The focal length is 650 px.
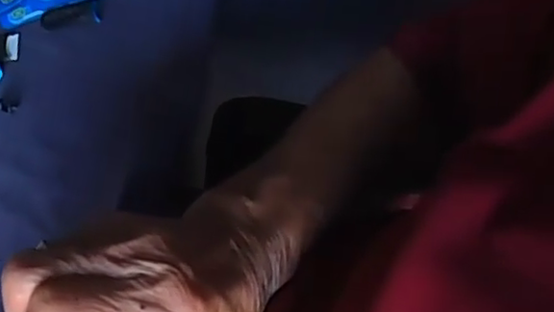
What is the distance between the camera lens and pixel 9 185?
0.37m

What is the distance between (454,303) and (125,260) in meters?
0.11

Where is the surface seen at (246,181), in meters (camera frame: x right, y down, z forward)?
(-0.016, 0.012, 0.315)

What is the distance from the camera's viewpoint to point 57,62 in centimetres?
41.8

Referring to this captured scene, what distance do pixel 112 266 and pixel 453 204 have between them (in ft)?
0.40

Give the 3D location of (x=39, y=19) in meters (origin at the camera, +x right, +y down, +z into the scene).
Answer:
(-0.169, -0.097, 0.435)

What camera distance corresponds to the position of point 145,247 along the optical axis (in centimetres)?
23.0

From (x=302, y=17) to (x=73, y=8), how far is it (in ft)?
0.85

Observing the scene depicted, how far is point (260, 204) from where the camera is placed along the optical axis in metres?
0.30

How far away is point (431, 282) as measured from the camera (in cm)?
22.2

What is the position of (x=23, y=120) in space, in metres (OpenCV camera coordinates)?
(-0.160, -0.022, 0.389)

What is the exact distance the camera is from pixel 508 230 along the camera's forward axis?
0.745ft

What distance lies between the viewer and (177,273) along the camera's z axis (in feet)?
0.74

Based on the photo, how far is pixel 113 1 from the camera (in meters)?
0.46

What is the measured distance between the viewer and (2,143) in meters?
0.38
